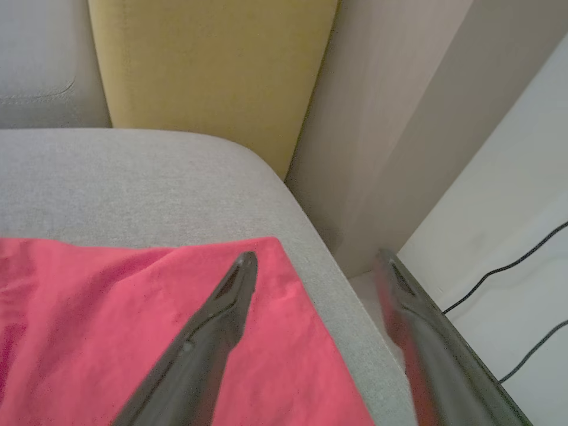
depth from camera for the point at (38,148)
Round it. About 30 cm.
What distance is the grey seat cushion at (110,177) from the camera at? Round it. About 29 cm.
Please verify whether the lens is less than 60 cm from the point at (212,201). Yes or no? Yes.
